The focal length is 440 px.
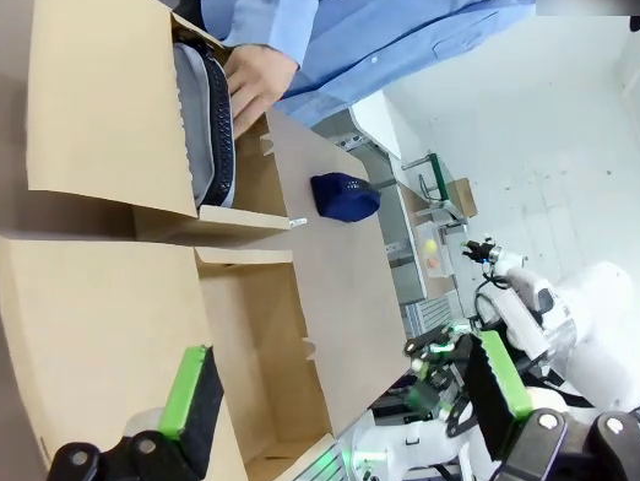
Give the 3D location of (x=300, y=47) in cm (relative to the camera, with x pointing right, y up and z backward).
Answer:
(-2.4, 24.4, -52.6)

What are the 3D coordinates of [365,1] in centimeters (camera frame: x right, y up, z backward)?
(7.8, 40.4, -67.7)

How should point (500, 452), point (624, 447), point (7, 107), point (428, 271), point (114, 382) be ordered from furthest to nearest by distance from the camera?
point (428, 271)
point (7, 107)
point (114, 382)
point (500, 452)
point (624, 447)

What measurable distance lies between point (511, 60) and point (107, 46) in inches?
128.68

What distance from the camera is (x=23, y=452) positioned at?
25.8 cm

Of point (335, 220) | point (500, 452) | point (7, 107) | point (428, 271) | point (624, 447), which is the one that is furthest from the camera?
point (428, 271)

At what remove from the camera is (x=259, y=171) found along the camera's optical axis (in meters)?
0.58

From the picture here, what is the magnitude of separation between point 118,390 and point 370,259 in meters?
0.88

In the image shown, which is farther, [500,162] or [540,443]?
[500,162]

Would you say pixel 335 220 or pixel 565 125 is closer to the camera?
pixel 335 220

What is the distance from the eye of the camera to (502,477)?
74 mm

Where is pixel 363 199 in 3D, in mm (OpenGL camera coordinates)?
(94, 88, -951)

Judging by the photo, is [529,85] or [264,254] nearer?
[264,254]

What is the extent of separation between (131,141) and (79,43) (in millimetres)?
91

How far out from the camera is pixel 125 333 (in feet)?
0.90

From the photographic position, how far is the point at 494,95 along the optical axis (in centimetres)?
328.7

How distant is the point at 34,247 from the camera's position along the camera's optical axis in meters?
0.22

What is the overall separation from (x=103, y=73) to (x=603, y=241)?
11.381ft

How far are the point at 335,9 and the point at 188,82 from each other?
0.38 m

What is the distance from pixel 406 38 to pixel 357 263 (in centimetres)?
49.7

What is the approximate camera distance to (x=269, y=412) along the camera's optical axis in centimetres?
55.5

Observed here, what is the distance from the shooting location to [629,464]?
0.07 m

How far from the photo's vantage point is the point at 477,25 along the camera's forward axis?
2.398 ft
